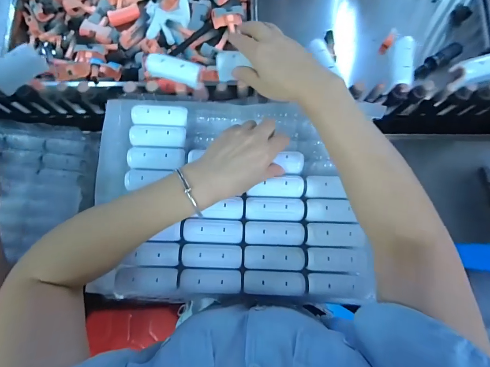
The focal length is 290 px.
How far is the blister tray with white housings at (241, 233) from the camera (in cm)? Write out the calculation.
Endpoints: (87, 285), (373, 285)
True size ≈ 37.9 cm
Size in pixels = 373 − 87 = 286 px
Distance from the camera = focal length × true size ÷ size in pixels = 290 × 37.9 ÷ 286 = 38.4 cm
